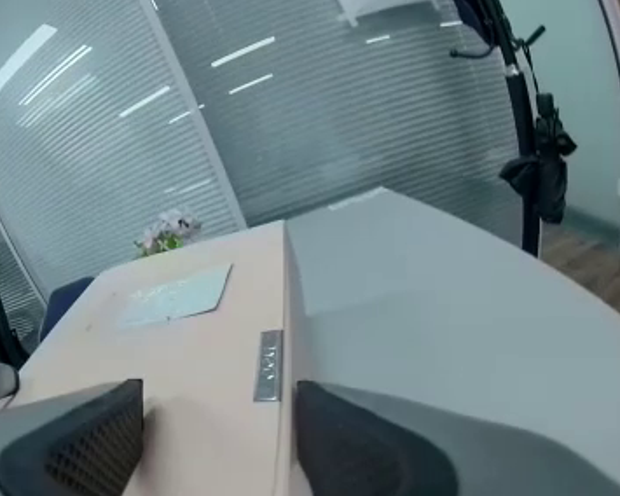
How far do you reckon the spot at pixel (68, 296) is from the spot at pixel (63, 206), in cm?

36.1

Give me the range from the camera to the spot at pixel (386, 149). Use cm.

81.7

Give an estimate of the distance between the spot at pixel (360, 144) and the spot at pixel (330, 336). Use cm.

65.2

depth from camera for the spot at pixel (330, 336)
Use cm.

31.6

